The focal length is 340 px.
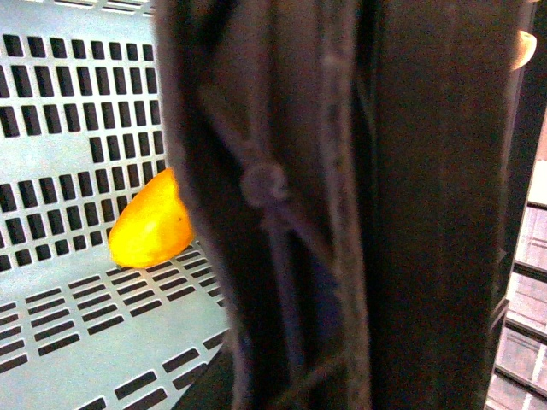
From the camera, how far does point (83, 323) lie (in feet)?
0.763

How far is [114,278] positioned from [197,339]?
98 millimetres

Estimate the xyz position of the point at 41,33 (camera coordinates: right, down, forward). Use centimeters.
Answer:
(-15.0, -11.4, 21.9)

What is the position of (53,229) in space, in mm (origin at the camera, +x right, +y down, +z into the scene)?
(-166, 15, 256)

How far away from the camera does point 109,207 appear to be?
0.276 meters

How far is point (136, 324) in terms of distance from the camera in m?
0.236

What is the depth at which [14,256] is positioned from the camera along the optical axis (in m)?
0.243

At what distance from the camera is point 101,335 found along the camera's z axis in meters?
0.224

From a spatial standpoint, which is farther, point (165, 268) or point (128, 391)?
point (165, 268)

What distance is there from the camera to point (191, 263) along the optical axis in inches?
11.79

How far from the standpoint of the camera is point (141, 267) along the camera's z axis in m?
0.278

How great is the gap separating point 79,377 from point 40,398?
19 mm

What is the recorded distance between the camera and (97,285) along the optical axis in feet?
0.884

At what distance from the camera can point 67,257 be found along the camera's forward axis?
0.265 metres

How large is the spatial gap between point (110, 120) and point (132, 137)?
0.021m

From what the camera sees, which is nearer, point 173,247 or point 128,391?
point 128,391

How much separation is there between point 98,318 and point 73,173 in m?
0.108

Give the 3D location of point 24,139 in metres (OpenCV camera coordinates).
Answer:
(-0.169, -0.048, 0.230)

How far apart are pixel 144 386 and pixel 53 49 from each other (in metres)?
0.224

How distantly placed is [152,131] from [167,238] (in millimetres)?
91
